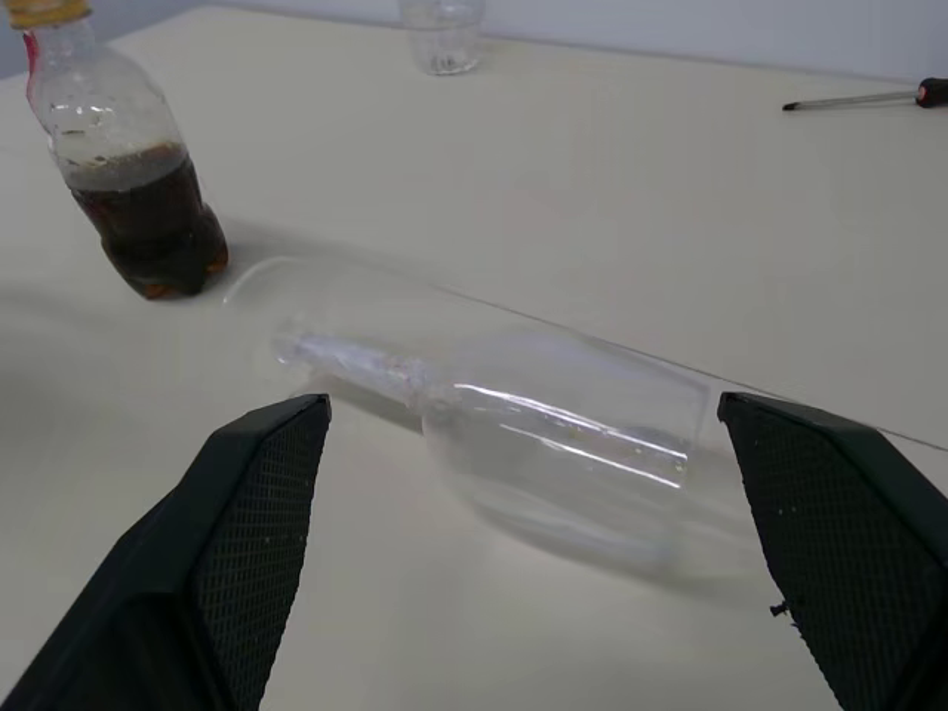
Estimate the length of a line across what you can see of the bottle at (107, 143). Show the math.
True size ≈ 5.9 cm
Edges: (58, 165), (172, 116)
Size in the image = √((172 - 58)² + (165 - 116)²) = 124 px
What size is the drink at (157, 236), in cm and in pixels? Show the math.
True size ≈ 8.0 cm
Edges: (122, 156), (183, 294)
Size in the image = √((183 - 122)² + (294 - 156)²) = 151 px
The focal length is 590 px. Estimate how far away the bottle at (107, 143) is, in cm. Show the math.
Distance = focal length · true size / size in the image = 590 · 5.9 / 124 = 28.1 cm
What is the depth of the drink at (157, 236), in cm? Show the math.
Distance = focal length · true size / size in the image = 590 · 8.0 / 151 = 31.3 cm
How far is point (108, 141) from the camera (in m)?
0.276
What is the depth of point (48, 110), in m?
0.266
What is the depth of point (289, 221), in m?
0.379
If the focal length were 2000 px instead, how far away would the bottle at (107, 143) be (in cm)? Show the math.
Distance = focal length · true size / size in the image = 2000 · 5.9 / 124 = 95.2 cm
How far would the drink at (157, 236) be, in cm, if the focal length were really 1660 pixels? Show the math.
Distance = focal length · true size / size in the image = 1660 · 8.0 / 151 = 87.9 cm
